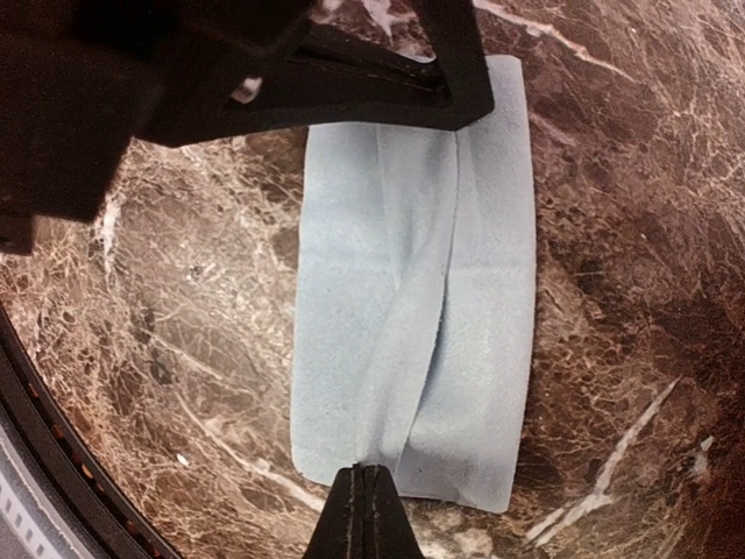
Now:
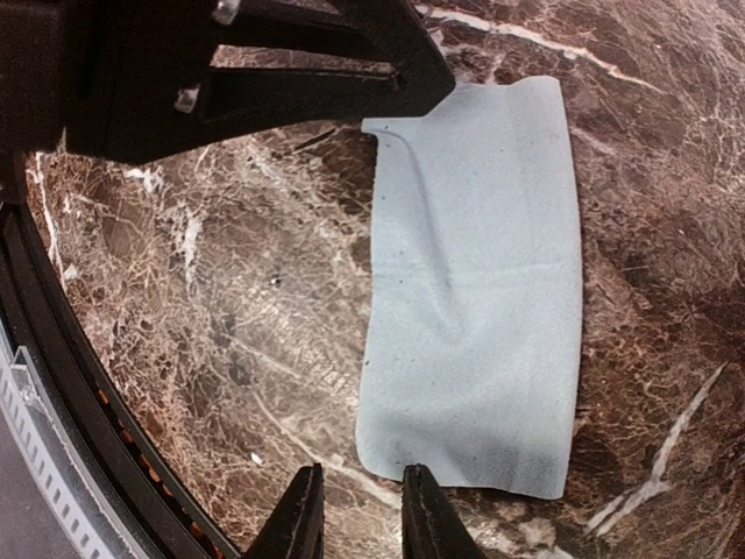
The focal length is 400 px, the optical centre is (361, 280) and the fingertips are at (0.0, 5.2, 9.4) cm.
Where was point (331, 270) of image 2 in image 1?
[251, 264]
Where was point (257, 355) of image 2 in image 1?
[178, 353]
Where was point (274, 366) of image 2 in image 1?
[194, 365]
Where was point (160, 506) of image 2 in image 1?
[95, 502]
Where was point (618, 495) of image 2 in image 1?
[559, 508]
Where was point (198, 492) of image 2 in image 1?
[129, 490]
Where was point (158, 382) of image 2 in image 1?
[83, 377]
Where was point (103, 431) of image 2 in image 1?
[35, 425]
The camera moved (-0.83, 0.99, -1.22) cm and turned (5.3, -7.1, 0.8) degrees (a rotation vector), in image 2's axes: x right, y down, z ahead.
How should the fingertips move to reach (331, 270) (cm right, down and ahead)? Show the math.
In image 1: (251, 264)
Lens distortion: small
Corrected for the turn = (251, 264) rotated by (-5.3, 7.1, -0.8) degrees = (303, 302)
Disparity in y = 302 - 270 = 32 px
Pixels from centre = 302 - 280 = 22 px
Depth = (focal length * move down - pixels from centre * move ahead) / disparity = (400 * 0.99 - 22 * (-1.22)) / 32 = (396 - (-26.84)) / 32 = 422.84 / 32 = 13.2 cm
Right of the camera = (x - centre x) * depth / focal length = (331 - 361) * 13.2 / 400 = -1.0 cm
Down from the camera = (y - centre y) * depth / focal length = (270 - 280) * 13.2 / 400 = -0.3 cm
From the fingertips = (right, down, depth) - fingertips = (-1.0, -0.3, 13.2) - (0.0, 5.2, 9.4) = (-1.0, -5.5, 3.8) cm
Would the fingertips close on that exact spot? no
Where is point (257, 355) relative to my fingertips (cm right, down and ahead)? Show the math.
In image 1: (178, 353)
Lens distortion: too large to triangulate
Depth ~ 13.9 cm
Right of the camera = (x - centre x) * depth / focal length = (257 - 361) * 13.9 / 400 = -3.6 cm
Down from the camera = (y - centre y) * depth / focal length = (355 - 280) * 13.9 / 400 = 2.6 cm
From the fingertips = (right, down, depth) - fingertips = (-3.6, 2.6, 13.9) - (0.0, 5.2, 9.4) = (-3.6, -2.6, 4.5) cm
Would the fingertips close on that exact spot? no
